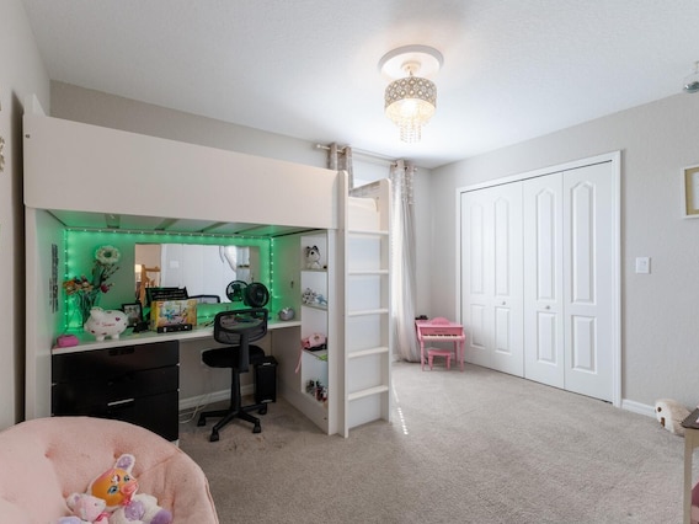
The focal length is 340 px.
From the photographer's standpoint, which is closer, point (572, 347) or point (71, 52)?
point (71, 52)

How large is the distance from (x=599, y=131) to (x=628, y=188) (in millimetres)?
585

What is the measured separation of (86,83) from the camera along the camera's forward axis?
98.1 inches

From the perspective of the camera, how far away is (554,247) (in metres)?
3.38

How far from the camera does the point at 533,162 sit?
11.6ft

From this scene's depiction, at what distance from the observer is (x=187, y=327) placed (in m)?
2.42

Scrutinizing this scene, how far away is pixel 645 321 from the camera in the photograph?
2.78 meters

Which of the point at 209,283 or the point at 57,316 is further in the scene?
the point at 209,283

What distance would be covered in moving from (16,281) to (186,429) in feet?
5.14

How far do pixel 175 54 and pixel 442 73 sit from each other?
1.74 meters

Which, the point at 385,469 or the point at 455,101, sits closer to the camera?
the point at 385,469

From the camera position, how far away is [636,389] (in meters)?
2.82

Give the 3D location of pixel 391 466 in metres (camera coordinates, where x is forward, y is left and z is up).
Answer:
(2.07, -0.26, -1.25)

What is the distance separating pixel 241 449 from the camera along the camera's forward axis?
7.50 feet

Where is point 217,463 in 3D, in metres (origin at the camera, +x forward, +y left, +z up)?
(2.13, 0.82, -1.25)

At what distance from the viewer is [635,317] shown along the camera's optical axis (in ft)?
9.30

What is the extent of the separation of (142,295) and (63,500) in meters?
1.78

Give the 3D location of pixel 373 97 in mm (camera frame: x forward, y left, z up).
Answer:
(2677, -189, 1291)

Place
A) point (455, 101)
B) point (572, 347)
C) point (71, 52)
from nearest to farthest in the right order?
point (71, 52) → point (455, 101) → point (572, 347)

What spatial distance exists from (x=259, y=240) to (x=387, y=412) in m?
1.95

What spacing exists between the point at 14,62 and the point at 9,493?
1762 mm

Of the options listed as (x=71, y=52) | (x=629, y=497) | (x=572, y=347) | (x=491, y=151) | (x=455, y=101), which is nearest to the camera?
(x=629, y=497)

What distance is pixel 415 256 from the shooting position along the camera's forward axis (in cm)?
429
